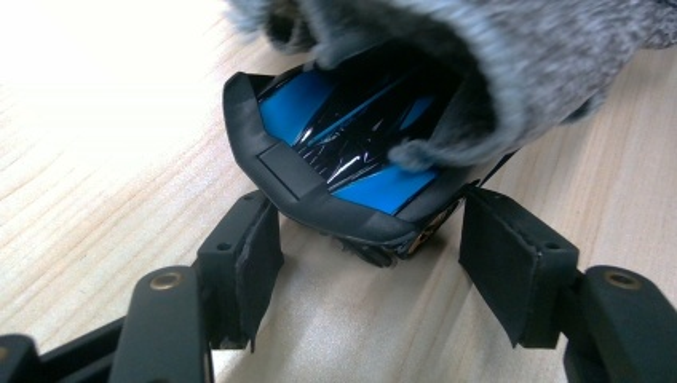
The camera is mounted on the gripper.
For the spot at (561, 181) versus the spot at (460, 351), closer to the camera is the spot at (460, 351).
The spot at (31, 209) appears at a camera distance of 116 mm.
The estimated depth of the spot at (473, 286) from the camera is 104 mm.
